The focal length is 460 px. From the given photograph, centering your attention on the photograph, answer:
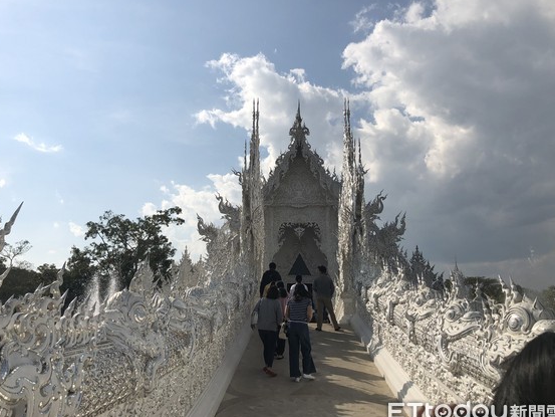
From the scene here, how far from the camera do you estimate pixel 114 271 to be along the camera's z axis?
864 inches

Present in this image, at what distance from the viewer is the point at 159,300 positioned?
3.38 m

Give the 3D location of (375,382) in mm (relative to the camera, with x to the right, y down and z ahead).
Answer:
(1134, 2003, 5308)

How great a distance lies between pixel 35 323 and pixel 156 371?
106 centimetres

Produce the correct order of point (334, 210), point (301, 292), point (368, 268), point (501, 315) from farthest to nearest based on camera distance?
1. point (334, 210)
2. point (368, 268)
3. point (301, 292)
4. point (501, 315)

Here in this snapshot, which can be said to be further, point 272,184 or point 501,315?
point 272,184

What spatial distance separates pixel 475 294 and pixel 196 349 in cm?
229

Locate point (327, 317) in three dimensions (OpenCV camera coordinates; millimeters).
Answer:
(1046, 2262, 9578)

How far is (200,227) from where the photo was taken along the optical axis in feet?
46.8

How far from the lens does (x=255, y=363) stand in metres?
6.20

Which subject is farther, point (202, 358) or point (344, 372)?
point (344, 372)

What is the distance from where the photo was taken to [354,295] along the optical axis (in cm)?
937

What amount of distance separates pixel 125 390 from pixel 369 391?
3.37 meters

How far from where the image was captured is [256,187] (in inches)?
428

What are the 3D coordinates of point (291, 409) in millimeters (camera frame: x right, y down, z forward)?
(133, 1908, 4361)

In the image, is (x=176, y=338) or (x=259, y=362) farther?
(x=259, y=362)

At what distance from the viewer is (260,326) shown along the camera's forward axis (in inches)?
227

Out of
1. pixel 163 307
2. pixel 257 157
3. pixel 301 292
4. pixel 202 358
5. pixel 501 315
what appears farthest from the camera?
pixel 257 157

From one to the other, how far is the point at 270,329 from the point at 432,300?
217cm

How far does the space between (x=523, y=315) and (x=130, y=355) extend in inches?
84.1

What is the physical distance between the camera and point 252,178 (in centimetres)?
1068

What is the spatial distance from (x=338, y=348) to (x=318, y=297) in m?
1.54

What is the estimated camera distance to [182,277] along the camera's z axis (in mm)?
4804
